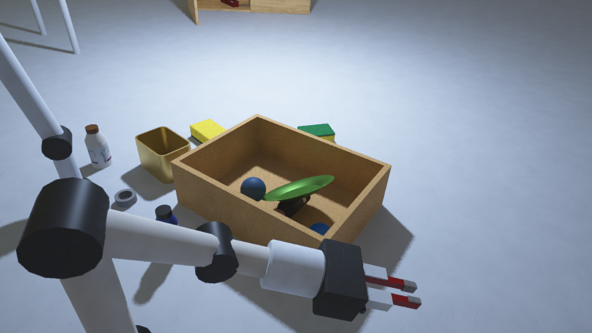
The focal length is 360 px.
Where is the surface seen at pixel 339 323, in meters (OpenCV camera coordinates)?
(0.076, 0.276, 0.640)

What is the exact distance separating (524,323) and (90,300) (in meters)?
0.704

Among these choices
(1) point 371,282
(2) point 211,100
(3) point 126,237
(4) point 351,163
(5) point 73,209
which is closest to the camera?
(5) point 73,209

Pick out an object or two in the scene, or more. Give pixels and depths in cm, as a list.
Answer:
- plate (298,189): 84.4 cm
- ball (254,188): 76.8 cm
- bottle (97,147): 93.1 cm
- bin (161,146): 102.0 cm

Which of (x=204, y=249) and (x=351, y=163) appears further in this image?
(x=351, y=163)

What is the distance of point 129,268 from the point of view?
712 millimetres

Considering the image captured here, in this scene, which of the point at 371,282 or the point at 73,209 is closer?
the point at 73,209

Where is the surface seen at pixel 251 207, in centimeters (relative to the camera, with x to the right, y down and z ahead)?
(-8.7, 8.0, 70.9)

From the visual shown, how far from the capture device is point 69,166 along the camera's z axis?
80.4cm

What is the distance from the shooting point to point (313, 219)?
848 mm

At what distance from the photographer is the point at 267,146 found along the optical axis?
1.030 m

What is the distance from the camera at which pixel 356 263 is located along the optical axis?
0.508 metres

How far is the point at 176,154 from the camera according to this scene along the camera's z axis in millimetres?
903

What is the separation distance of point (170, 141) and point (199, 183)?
0.294 metres

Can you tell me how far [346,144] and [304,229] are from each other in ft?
1.732

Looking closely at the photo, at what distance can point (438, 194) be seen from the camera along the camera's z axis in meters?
0.950

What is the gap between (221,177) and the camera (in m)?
0.958

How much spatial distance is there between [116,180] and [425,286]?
2.527 ft
